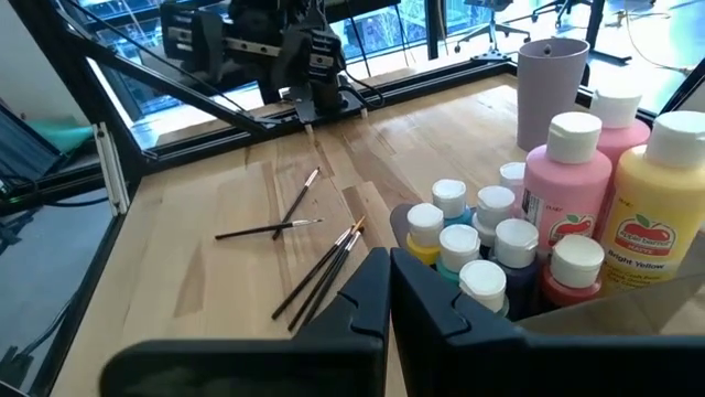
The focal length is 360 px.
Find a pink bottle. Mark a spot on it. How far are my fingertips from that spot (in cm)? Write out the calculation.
Where the fingertips would meet: at (393, 259), depth: about 10.9 cm
Pink bottle: at (568, 169), depth: about 22.2 cm
Forward = object depth - fingertip depth = 22.2 - 10.9 = 11.3 cm
Right of the fingertips: about 12.1 cm
Down from the fingertips: about -3.7 cm
Straight-line distance = sqrt(forward^2 + right^2 + down^2) = sqrt(11.3^2 + 12.1^2 + (-3.7)^2) = 17.0 cm
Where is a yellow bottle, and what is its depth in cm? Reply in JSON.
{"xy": [657, 210], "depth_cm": 20.8}
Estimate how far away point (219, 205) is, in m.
0.515
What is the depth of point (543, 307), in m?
0.250
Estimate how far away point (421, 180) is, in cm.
48.4
